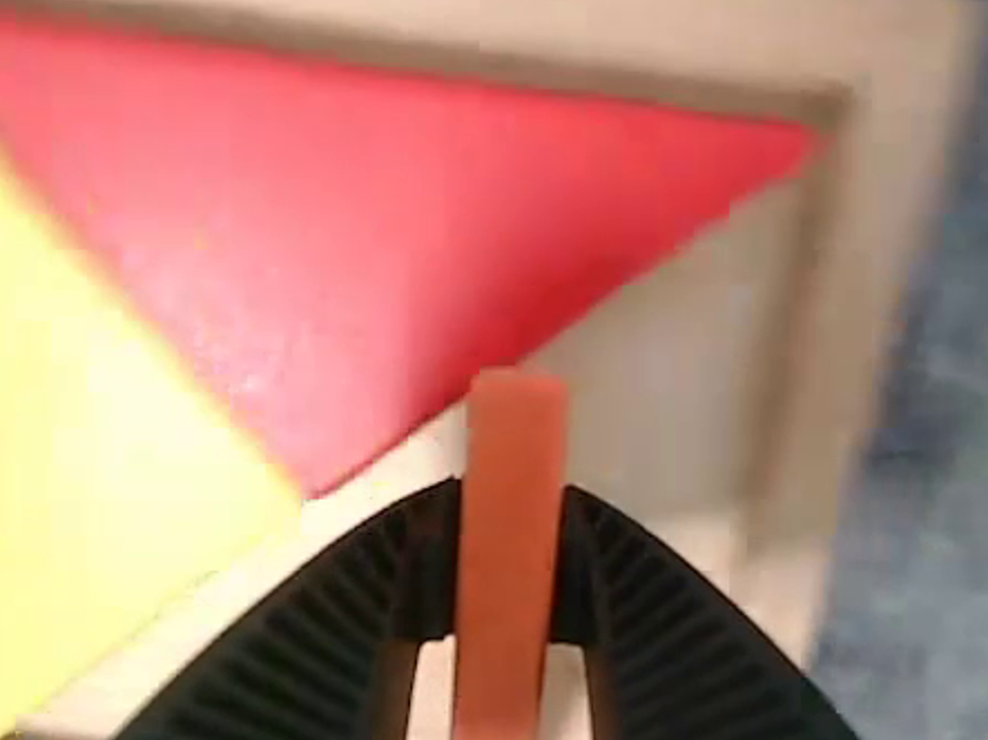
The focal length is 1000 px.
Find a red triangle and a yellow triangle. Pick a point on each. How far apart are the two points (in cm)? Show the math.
Red triangle: pixel (344, 239), depth ≈ 11.7 cm
Yellow triangle: pixel (76, 480), depth ≈ 12.8 cm
Offset in the image plane ≈ 4.7 cm
Depth offset = 12.8 - 11.7 = 1.1 cm
Straight-line distance = sqrt(offset in the image plane^2 + depth offset^2) = sqrt(4.7^2 + 1.1^2) = 4.8 cm
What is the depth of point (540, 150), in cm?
11.2
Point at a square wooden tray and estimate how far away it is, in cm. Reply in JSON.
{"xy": [770, 317], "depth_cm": 12.0}
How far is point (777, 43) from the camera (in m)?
0.106
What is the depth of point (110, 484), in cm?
12.8
